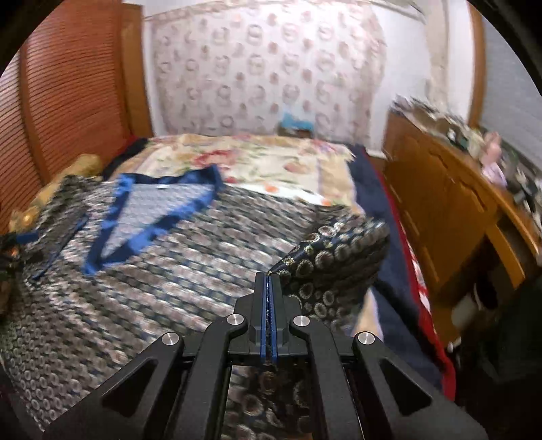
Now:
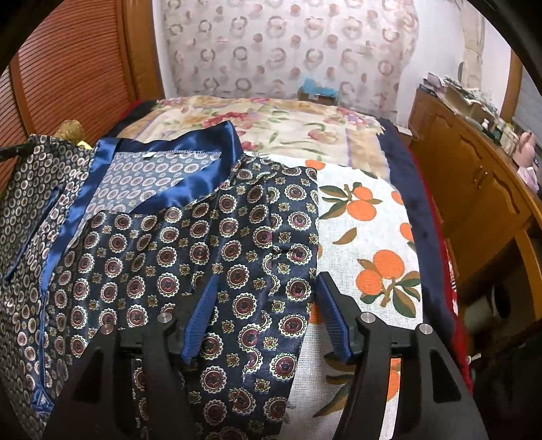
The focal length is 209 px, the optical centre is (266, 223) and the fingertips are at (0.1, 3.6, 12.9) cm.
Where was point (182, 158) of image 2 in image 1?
[187, 189]
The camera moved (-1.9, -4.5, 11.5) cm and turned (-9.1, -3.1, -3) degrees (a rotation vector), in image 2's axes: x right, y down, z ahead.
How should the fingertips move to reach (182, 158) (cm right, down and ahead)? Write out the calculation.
In image 1: (187, 189)
Lens distortion: small
With the camera's turn undone = (187, 189) rotated by (9.1, 3.1, 3) degrees = (200, 151)
Parallax in x = 200 - 182 = 18 px
Pixels from centre = 200 - 266 = -66 px
Depth = (focal length * move right - pixels from centre * move ahead) / parallax = (209 * (-1.9) - (-66) * 11.5) / 18 = (-397.1 - (-759)) / 18 = 361.9 / 18 = 20.1 cm
Right of the camera ~ -8.9 cm
Down from the camera ~ -6.9 cm
From the fingertips = (right, down, depth) - fingertips = (-8.9, -6.9, 20.1) - (0.1, 3.6, 12.9) = (-9.0, -10.5, 7.2) cm
Between the fingers? no
